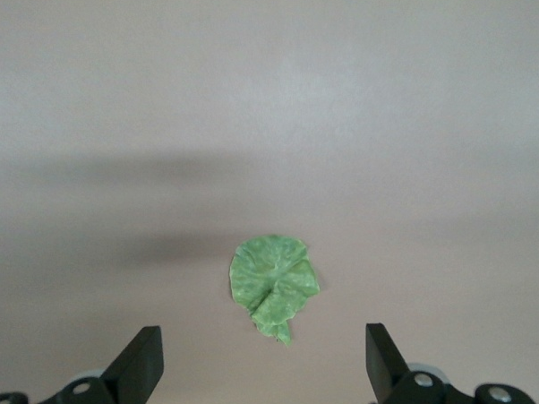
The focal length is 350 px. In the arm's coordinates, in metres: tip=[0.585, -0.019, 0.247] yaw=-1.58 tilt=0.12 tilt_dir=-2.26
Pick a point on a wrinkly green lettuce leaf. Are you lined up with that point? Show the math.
Wrinkly green lettuce leaf: pixel (272, 275)
Going straight down, the gripper lands at: (255, 213)
Offset right in the picture ≈ 0.018 m
Offset up in the picture ≈ -0.076 m
Picture right, in the arm's axes = (cos(yaw), sin(yaw)) = (cos(-1.58), sin(-1.58)) = (-0.009, -1.000)
Picture up, in the arm's axes = (-sin(yaw), cos(yaw)) = (1.000, -0.009)
Move = offset right · picture right + offset up · picture up = 0.018 · (-0.009, -1.000) + (-0.076) · (1.000, -0.009) = (-0.076, -0.017) m
Target = tip + move = (0.585, -0.019) + (-0.076, -0.017) = (0.509, -0.036) m
Length of the move = √((-0.076)² + (-0.017)²) = 0.078 m
Lined up (within 0.02 m)? 0.078 ≥ 0.02, so no
